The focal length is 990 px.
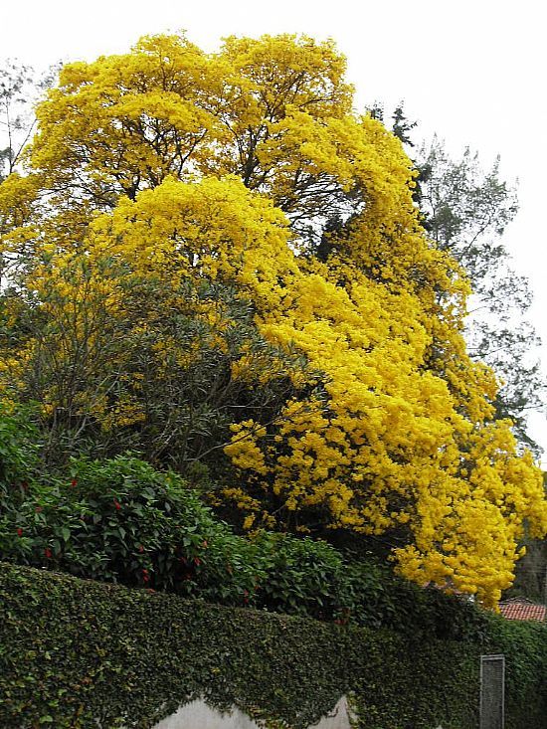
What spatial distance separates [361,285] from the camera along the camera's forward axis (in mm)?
14859

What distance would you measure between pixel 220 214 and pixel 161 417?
9.25ft

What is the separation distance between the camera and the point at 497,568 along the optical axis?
11602mm

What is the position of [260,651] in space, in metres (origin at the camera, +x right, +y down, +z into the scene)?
(-0.12, 2.62, 8.98)

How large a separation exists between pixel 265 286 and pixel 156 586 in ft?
17.8

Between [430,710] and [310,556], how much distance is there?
343cm

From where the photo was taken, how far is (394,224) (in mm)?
16344

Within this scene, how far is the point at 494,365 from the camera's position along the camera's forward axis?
96.5 feet

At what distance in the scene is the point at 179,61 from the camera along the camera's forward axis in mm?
15836

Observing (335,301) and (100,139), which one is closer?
(335,301)

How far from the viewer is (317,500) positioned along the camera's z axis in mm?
12336

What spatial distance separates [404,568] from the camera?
11906 millimetres

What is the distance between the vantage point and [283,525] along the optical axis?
1334 centimetres

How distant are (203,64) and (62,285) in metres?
6.86

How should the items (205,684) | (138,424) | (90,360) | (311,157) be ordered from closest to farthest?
1. (205,684)
2. (90,360)
3. (138,424)
4. (311,157)

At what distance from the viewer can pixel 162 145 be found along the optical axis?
16031 mm

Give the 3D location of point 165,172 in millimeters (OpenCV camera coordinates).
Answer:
(-1728, -3075, 15797)

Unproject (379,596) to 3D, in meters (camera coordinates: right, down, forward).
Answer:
(1.30, 2.84, 12.08)

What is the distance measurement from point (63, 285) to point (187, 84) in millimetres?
6742

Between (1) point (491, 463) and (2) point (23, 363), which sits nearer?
(2) point (23, 363)

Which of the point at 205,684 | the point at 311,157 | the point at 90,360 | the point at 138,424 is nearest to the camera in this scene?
the point at 205,684

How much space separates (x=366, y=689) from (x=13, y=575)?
6.39 metres

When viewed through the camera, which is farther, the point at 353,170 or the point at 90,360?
the point at 353,170
